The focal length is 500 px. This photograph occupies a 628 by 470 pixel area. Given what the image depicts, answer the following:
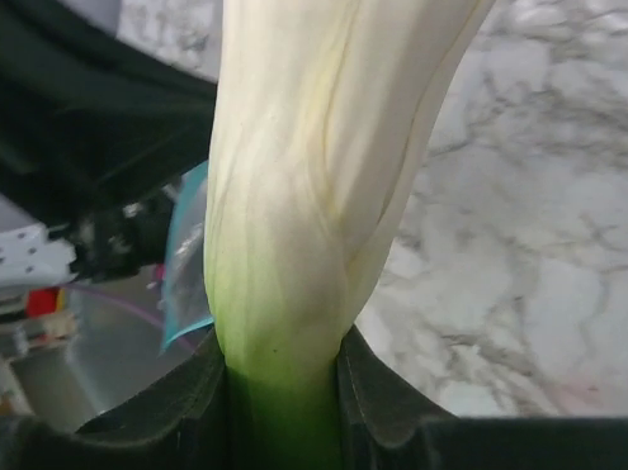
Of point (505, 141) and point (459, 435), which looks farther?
point (505, 141)

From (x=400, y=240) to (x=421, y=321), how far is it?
68 mm

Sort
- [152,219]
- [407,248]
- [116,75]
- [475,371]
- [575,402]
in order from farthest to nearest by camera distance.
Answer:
[152,219] → [407,248] → [475,371] → [575,402] → [116,75]

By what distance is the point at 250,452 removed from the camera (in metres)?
0.102

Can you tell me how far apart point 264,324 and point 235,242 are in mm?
17

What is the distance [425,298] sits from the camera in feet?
1.293

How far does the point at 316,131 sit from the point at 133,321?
75.6 cm

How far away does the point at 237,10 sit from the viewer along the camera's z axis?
0.322 ft

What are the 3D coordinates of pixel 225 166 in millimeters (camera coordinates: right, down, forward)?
(-18, -14, 101)

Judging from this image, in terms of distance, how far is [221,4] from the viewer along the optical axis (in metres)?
0.520

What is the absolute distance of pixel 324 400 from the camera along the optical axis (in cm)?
10.3

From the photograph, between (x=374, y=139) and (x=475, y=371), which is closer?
(x=374, y=139)

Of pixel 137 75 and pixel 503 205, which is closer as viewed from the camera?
pixel 137 75

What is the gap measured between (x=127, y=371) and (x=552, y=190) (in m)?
0.732

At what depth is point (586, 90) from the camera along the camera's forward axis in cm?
29.7

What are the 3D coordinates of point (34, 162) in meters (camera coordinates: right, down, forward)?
(-0.104, -0.027, 0.184)

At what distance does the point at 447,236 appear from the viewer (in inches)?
14.73

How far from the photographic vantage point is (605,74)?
0.946 feet

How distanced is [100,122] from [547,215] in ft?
0.879

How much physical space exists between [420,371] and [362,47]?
358mm

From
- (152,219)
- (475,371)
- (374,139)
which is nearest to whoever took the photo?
(374,139)

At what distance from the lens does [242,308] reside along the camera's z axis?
10.0cm

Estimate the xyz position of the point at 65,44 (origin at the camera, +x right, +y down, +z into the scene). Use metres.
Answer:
(-0.089, -0.068, 0.179)
